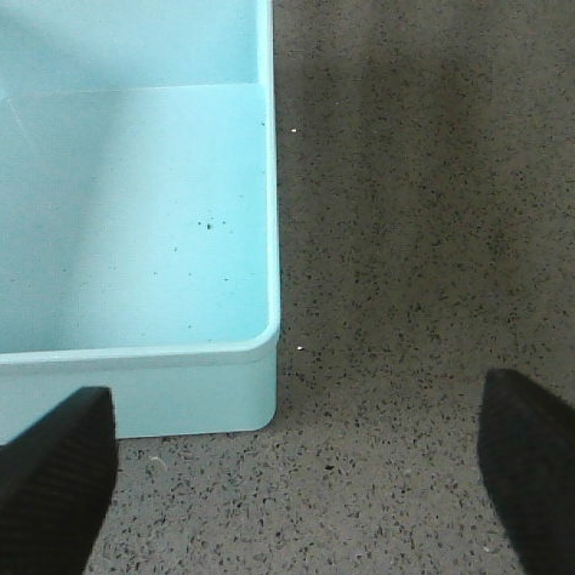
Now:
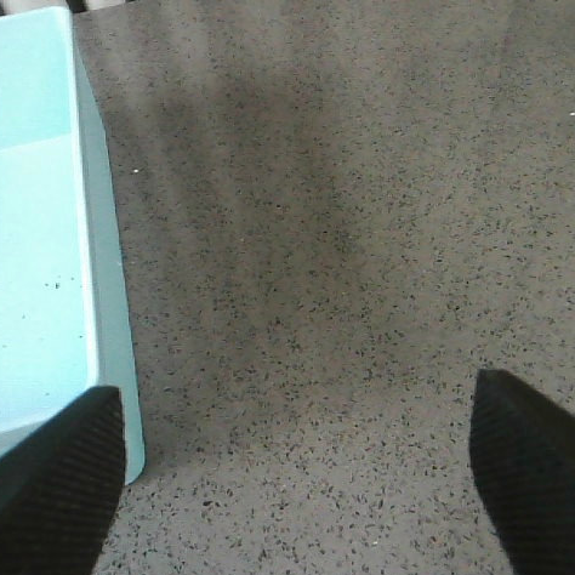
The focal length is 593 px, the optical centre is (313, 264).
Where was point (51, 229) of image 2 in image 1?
[209, 171]
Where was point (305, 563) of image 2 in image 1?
[420, 551]
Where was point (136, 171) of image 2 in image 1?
[294, 131]
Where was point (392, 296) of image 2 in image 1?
[543, 308]
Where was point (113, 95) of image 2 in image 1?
[280, 52]
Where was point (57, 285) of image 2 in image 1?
[209, 226]
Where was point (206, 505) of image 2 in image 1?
[328, 469]
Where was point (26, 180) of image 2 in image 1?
[191, 119]
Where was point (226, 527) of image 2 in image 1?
[345, 495]
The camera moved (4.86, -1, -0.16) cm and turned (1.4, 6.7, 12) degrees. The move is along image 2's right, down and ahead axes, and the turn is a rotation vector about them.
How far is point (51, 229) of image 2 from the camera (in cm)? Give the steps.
Same point in image 1: (209, 171)
Lens distortion: small
Corrected for the turn = (209, 171) rotated by (-1.4, -6.7, -12) degrees = (120, 215)
Shift in x = 120 - 51 = 69 px
Pixels from centre = 120 - 313 = -193 px
Depth = (focal length * move right - pixels from centre * move ahead) / shift = (593 * 4.86 - (-193) * (-0.16)) / 69 = (2881.98 - 30.88) / 69 = 2851.1 / 69 = 41.3 cm
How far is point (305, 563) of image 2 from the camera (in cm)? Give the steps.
Same point in image 1: (420, 551)
Lens distortion: small
Corrected for the turn = (420, 551) rotated by (-1.4, -6.7, -12) degrees = (409, 542)
Shift in x = 409 - 305 = 104 px
Pixels from centre = 409 - 313 = 96 px
Depth = (focal length * move right - pixels from centre * move ahead) / shift = (593 * 4.86 - 96 * (-0.16)) / 104 = (2881.98 - (-15.36)) / 104 = 2897.34 / 104 = 27.9 cm
